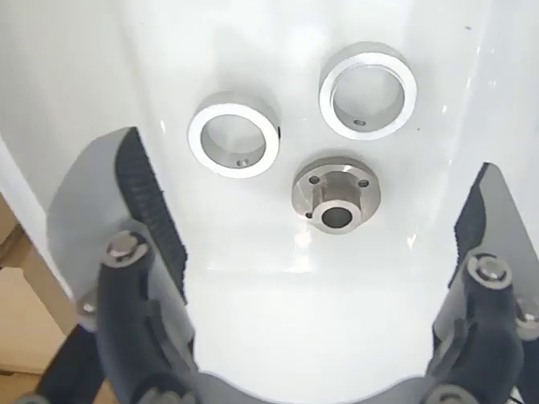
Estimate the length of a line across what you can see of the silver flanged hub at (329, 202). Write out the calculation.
Physical size ≈ 4.6 cm
Endpoints: (313, 225), (359, 162)
Apparent size = √((359 - 313)² + (225 - 162)²) = 78 px
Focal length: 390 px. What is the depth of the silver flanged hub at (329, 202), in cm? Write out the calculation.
Distance = focal length · physical size / apparent size = 390 · 4.6 / 78 = 23.0 cm
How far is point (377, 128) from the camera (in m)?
0.204
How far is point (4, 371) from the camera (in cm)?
41.7
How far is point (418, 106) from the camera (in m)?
0.210
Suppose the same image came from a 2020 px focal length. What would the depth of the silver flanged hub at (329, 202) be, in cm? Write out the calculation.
Distance = focal length · physical size / apparent size = 2020 · 4.6 / 78 = 119.1 cm
